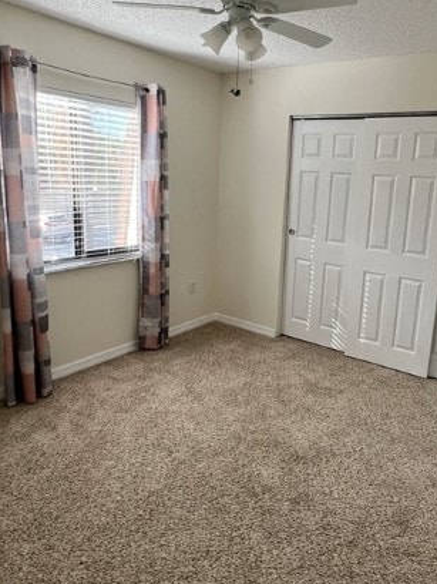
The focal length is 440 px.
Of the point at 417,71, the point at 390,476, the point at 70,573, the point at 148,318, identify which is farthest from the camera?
the point at 148,318

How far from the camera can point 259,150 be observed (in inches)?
149

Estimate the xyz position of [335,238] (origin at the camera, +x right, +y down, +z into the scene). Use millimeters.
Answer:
(988, -450, 3526)

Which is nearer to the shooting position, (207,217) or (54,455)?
(54,455)

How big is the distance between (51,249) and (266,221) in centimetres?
176

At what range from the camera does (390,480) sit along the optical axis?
2.15 metres

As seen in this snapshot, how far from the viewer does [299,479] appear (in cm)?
218

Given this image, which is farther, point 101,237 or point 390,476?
point 101,237

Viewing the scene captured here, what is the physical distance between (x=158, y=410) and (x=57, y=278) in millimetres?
1141

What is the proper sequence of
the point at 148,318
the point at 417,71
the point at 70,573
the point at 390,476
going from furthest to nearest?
the point at 148,318 > the point at 417,71 > the point at 390,476 > the point at 70,573

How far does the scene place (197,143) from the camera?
3835 mm

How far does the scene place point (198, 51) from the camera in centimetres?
319

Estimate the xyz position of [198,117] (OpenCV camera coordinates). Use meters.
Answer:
(-0.15, -1.52, 3.79)

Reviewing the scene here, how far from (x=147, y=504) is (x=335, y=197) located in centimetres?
255

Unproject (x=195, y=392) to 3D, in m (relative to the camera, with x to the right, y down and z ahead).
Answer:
(-0.13, 0.67, 3.04)

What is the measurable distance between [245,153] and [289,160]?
1.50 ft

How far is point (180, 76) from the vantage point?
3544mm

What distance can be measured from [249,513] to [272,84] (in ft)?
10.3

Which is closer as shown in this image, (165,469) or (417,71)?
(165,469)

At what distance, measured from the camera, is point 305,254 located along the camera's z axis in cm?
373

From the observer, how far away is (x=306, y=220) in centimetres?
366

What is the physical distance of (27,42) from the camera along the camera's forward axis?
2681 mm

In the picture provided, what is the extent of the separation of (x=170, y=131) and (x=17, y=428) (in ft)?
7.79
